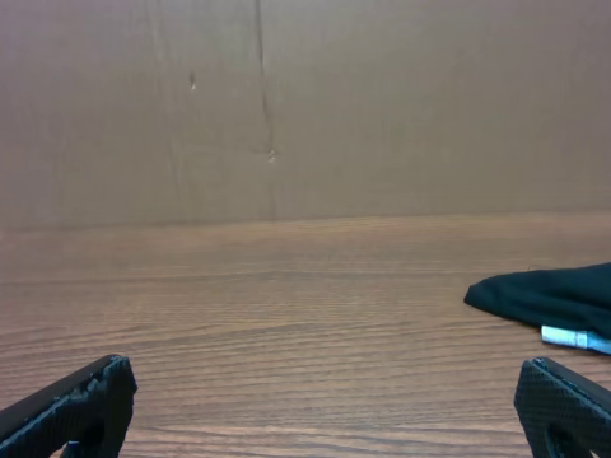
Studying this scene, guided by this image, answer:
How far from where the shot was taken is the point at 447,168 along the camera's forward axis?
601 millimetres

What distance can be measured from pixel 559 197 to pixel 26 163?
81.6 cm

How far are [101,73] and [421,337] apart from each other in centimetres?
54.6

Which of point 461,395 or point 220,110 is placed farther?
point 220,110

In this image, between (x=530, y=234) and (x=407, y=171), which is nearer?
(x=530, y=234)

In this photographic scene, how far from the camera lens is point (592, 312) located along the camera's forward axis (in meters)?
0.358

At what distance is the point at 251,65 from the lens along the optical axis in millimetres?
567

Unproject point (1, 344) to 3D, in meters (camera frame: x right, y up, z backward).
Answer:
(-0.302, -0.115, -0.423)

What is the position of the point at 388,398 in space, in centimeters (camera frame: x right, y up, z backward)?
(6.5, -13.2, -31.9)

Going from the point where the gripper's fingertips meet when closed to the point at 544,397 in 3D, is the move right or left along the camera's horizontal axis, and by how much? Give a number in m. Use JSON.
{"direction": "right", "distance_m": 0.045}

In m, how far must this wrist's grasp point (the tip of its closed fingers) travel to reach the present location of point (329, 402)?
0.249

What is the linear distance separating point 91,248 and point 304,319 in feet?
1.211

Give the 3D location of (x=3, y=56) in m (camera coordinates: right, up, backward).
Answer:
(-0.419, 0.240, -0.588)

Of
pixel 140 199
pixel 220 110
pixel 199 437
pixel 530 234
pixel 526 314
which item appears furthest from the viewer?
pixel 140 199

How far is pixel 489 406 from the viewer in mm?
302

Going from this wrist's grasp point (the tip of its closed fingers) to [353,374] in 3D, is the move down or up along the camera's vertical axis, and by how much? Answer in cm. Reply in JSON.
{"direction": "down", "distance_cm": 8.8}

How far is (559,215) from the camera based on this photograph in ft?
1.949

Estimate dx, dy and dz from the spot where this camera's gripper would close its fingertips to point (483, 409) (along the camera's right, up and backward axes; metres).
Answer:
(0.129, -0.100, -0.207)

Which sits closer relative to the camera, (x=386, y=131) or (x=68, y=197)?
(x=386, y=131)

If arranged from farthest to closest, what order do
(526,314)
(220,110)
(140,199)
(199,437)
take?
(140,199) > (220,110) > (526,314) > (199,437)

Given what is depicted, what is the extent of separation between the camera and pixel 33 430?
0.066 meters

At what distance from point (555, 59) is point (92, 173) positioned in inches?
27.04

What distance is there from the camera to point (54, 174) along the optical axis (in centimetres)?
65.3

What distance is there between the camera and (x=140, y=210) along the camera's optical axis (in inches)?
26.19

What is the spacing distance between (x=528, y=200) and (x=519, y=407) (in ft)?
1.964

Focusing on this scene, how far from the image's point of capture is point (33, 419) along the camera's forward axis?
6.6cm

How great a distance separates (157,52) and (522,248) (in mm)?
550
